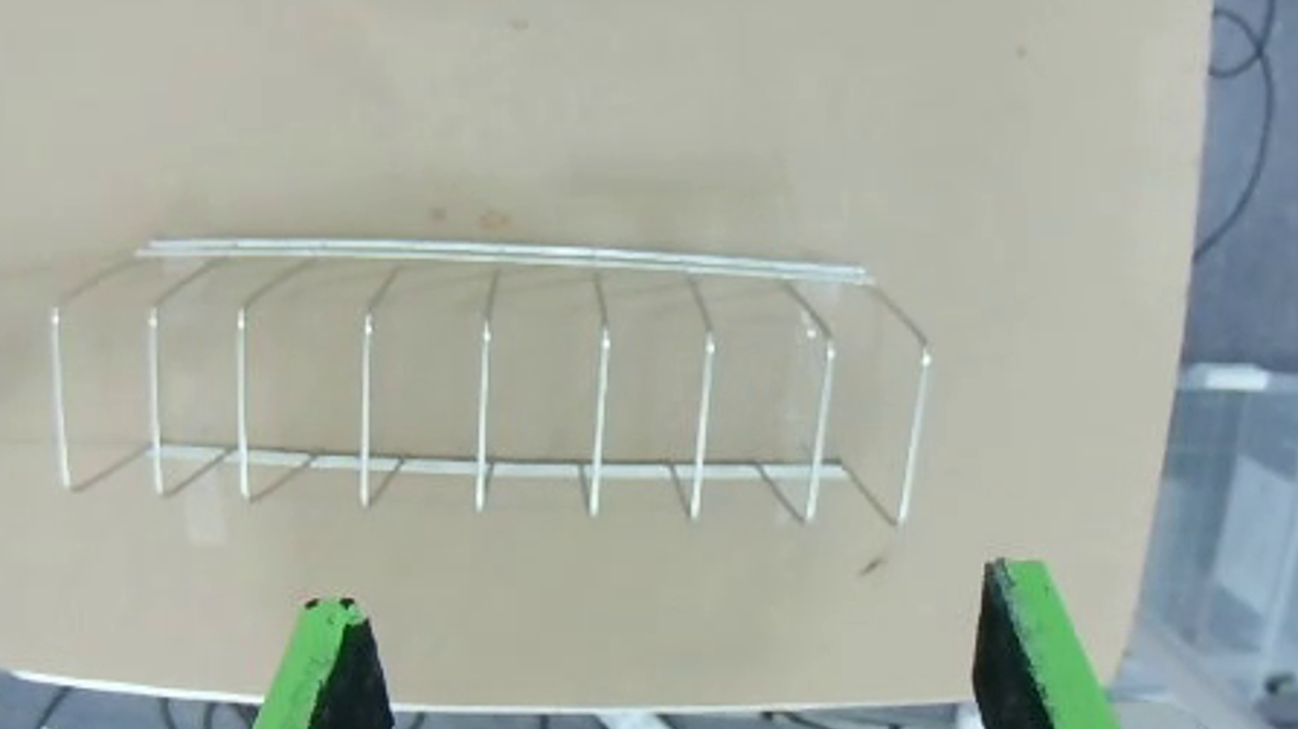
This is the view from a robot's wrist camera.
In the real world, how wide is the rack seen at (756, 347)?
[A] 2.2 cm [B] 6.3 cm [C] 10.6 cm [D] 3.7 cm

[C]

